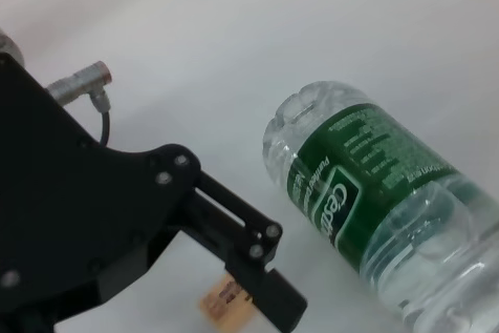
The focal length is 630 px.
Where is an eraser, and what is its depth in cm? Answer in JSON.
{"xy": [226, 304], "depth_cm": 29.8}
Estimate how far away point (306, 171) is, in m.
0.270
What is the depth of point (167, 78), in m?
0.407
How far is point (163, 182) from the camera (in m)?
0.196
